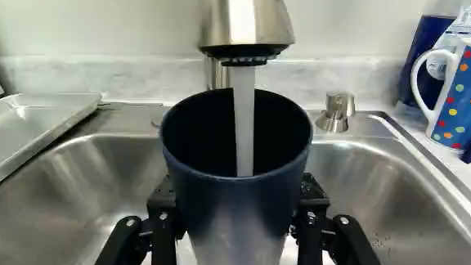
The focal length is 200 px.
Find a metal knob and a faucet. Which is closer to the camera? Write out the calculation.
Metal knob: pixel (336, 112), depth ≈ 32.7 cm
Faucet: pixel (243, 6), depth ≈ 8.8 cm
Comparison: 8.8 < 32.7
Closer: faucet
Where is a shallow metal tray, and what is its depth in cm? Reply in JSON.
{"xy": [36, 128], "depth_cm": 35.4}
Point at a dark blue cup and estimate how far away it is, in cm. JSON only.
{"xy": [233, 234], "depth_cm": 8.9}
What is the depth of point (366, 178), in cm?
31.8
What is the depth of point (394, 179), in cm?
29.0
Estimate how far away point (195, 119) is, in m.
0.12
